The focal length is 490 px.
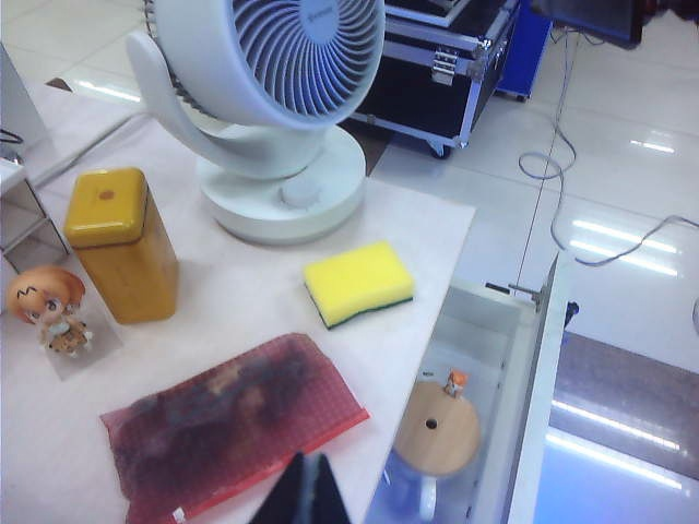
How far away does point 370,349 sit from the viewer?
19.60 inches

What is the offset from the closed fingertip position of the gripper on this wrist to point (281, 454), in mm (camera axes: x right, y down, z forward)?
(-54, 118, 311)

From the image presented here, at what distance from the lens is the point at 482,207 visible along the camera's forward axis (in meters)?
1.782

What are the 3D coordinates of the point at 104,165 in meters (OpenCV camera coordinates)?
(-0.345, -0.133, 0.676)

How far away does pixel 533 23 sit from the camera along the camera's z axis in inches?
79.13

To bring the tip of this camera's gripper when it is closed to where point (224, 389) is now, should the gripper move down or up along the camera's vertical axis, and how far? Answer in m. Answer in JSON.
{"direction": "down", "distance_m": 0.070}

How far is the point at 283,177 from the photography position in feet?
1.911

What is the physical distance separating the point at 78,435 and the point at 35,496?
0.178ft

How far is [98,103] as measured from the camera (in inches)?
30.45

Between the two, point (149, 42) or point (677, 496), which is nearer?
point (149, 42)

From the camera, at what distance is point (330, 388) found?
44.2 cm

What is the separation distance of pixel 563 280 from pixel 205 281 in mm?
462

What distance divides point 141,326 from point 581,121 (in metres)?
2.139

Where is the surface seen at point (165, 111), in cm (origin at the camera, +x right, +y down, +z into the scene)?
(-18.6, -14.6, 47.9)

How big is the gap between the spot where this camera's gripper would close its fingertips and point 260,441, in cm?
34.3

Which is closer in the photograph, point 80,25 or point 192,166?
point 192,166

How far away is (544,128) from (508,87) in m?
0.268

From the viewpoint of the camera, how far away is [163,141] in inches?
28.13

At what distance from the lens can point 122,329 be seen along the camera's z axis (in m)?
0.507

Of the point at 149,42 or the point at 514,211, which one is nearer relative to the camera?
the point at 149,42

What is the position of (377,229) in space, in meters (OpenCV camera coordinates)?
(0.023, -0.042, 0.611)

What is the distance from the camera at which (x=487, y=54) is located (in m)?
1.573

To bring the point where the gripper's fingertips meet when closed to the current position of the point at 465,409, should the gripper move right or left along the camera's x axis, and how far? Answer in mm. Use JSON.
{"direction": "right", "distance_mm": 128}

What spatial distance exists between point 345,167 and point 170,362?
0.981 feet

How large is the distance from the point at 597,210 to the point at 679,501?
99.3cm

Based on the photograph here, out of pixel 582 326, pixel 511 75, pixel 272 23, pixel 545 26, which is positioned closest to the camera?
pixel 272 23

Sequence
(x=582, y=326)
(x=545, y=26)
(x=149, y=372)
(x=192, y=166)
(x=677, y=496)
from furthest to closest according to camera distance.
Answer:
(x=545, y=26)
(x=582, y=326)
(x=677, y=496)
(x=192, y=166)
(x=149, y=372)
